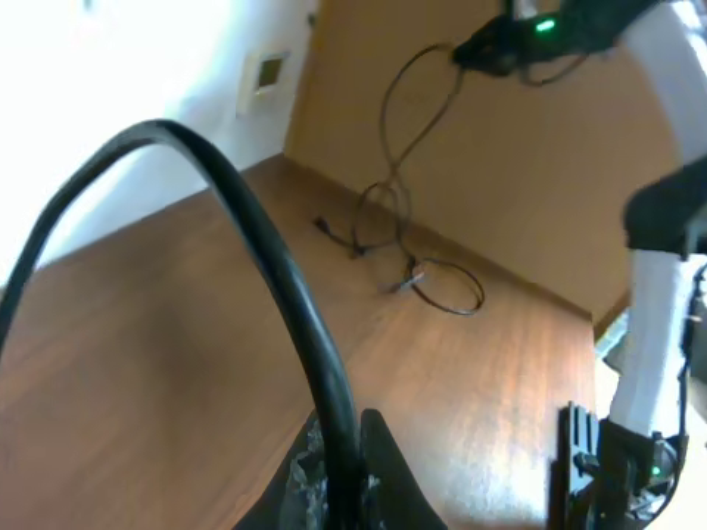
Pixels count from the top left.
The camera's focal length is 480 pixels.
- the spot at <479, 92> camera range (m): 0.933
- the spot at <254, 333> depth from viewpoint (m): 0.672
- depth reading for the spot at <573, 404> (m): 0.746
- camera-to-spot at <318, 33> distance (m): 1.019
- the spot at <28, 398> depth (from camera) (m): 0.497
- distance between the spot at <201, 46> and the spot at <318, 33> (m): 0.380
